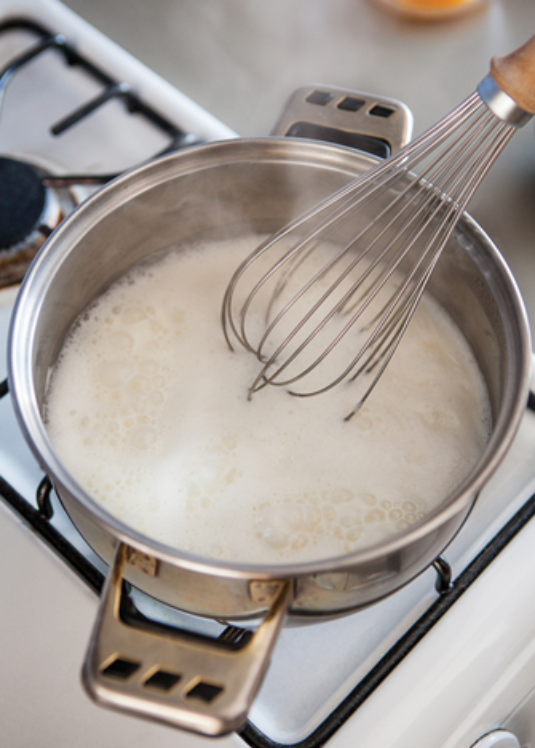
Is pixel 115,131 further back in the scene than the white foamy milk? yes
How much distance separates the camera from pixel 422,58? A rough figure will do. 65 cm from the camera.
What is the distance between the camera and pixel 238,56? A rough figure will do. It's 65 cm away.
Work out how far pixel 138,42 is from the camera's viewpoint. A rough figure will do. Its depth is about 66 cm.
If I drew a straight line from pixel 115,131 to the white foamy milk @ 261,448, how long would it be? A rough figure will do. I'd say 21 cm.
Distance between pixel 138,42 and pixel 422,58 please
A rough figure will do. ~17 cm
